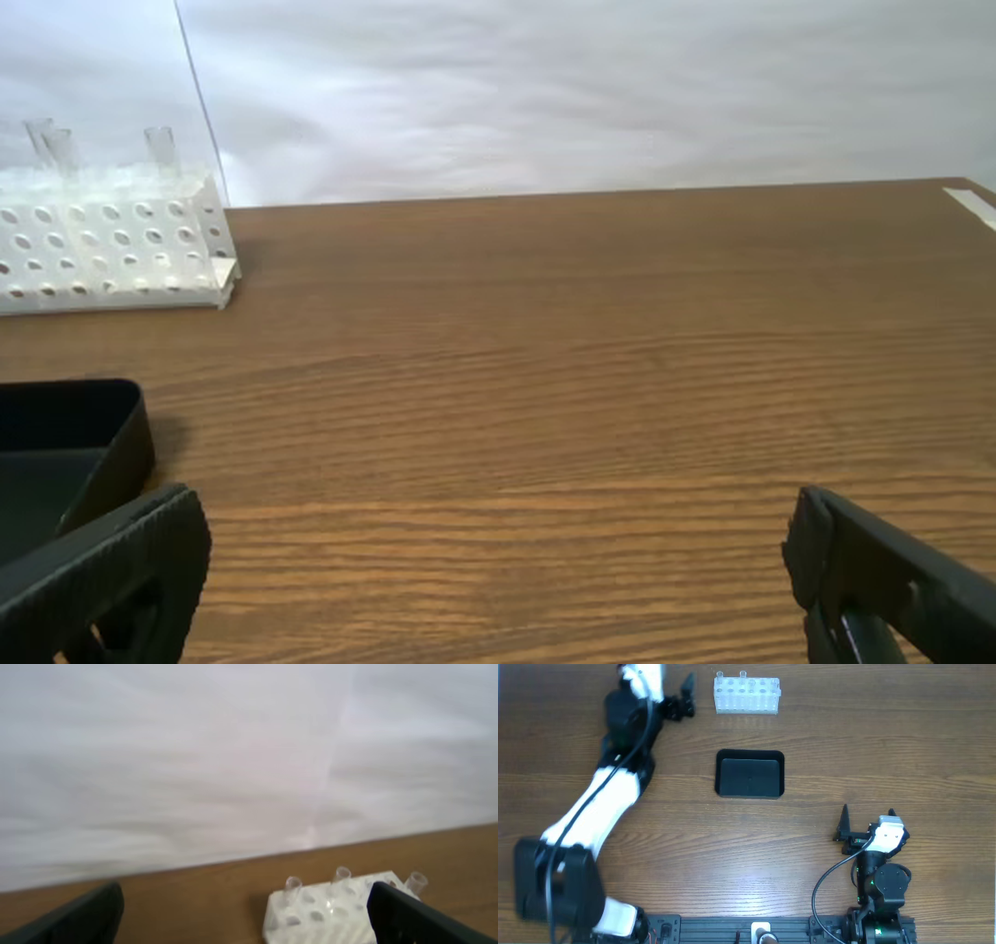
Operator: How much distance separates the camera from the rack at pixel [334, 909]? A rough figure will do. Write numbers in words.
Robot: twenty-eight centimetres
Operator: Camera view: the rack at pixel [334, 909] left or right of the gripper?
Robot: right
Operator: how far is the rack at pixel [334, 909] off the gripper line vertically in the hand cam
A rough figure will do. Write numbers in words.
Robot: sixteen centimetres down
